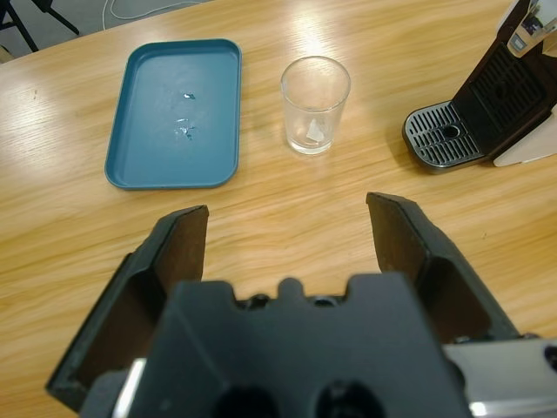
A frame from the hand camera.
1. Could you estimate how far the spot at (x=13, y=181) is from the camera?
33.9 centimeters
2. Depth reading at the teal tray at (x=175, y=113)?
35.9 centimeters
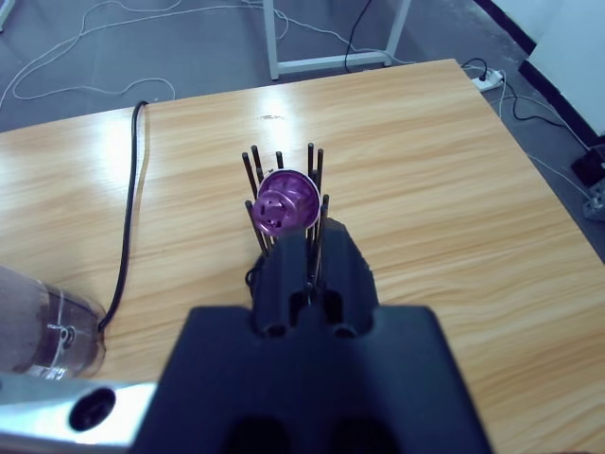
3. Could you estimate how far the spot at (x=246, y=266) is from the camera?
34.8 centimeters
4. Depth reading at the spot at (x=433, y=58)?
182.5 centimeters
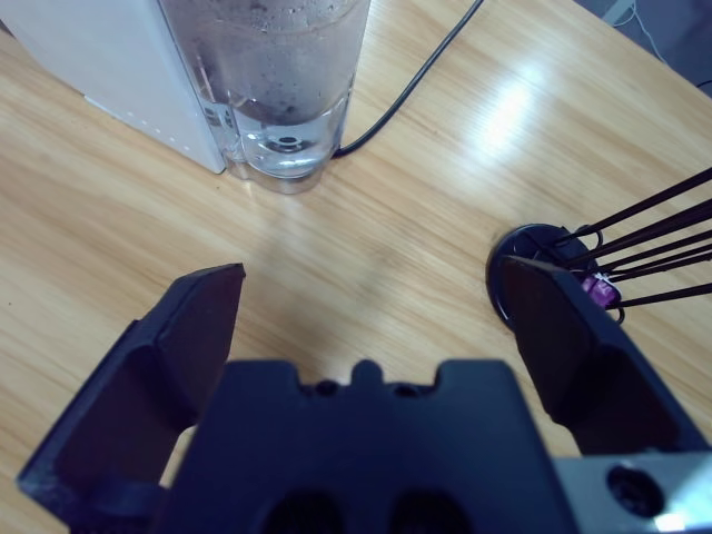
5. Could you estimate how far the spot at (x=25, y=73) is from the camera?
25.1 centimeters
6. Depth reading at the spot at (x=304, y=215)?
26.8 centimeters
